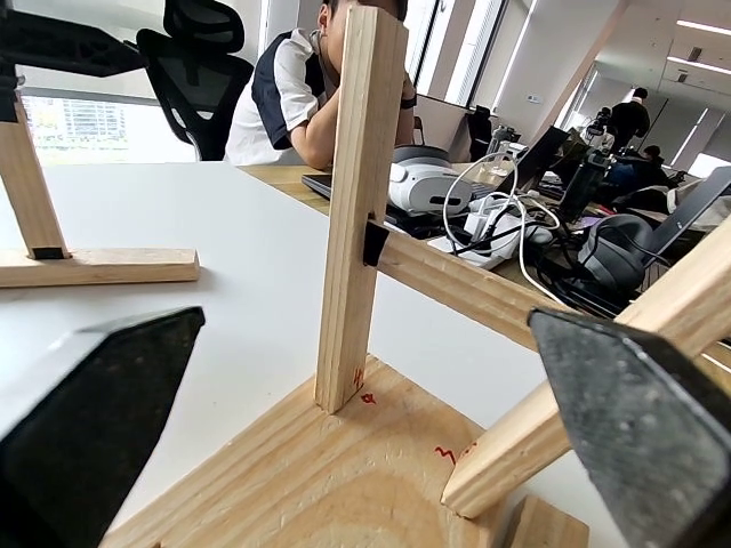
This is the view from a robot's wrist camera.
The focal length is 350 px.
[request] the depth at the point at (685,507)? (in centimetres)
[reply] 4.7 cm
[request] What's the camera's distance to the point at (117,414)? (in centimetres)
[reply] 6.3 cm
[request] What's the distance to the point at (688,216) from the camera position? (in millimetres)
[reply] 586 mm
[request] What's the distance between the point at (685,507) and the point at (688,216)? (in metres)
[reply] 0.756 m
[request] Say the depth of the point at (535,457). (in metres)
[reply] 0.155 m
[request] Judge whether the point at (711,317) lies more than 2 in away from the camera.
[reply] yes
